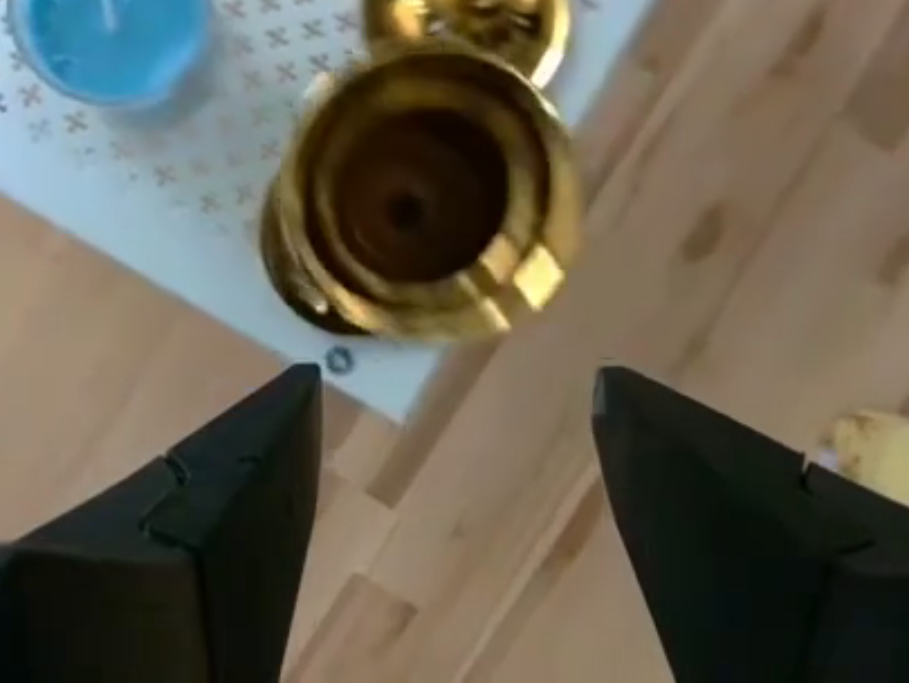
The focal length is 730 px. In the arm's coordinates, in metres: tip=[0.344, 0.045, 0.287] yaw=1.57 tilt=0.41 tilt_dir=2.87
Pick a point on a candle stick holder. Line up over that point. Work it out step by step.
Candle stick holder: at (111, 5)
Spot straight below the gripper: (379, 359)
Offset right in the image ≈ -0.077 m
Offset up in the image ≈ 0.097 m
Image right, in the arm's axes = (cos(yaw), sin(yaw)) = (cos(1.57), sin(1.57)) = (0.001, 1.000)
Image up, in the arm's axes = (-sin(yaw), cos(yaw)) = (-1.000, 0.001)
Move = offset right * image right + offset up * image up = -0.077 * (0.001, 1.000) + 0.097 * (-1.000, 0.001) = (-0.097, -0.077) m
Goal = tip + move = (0.344, 0.045) + (-0.097, -0.077) = (0.247, -0.032) m
Distance to move = sqrt((-0.097)^2 + (-0.077)^2) = 0.124 m
Lined up already (within 0.02 m)? 0.124 >= 0.02, so no
